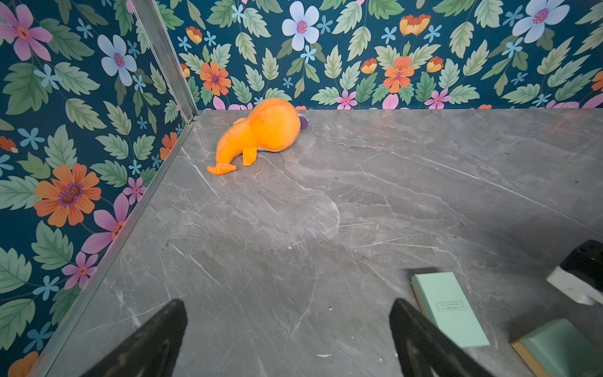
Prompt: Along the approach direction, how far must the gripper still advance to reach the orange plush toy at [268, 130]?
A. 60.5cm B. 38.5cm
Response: B. 38.5cm

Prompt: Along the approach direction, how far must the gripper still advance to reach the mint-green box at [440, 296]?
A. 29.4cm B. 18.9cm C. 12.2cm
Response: C. 12.2cm

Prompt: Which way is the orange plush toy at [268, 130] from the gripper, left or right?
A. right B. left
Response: B. left

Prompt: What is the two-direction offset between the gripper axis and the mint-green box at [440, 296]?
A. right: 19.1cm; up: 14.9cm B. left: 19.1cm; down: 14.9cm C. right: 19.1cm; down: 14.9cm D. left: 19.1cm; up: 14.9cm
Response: C. right: 19.1cm; down: 14.9cm

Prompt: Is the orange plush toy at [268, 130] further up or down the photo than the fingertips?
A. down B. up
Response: B. up

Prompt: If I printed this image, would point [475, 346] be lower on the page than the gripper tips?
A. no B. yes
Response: B. yes

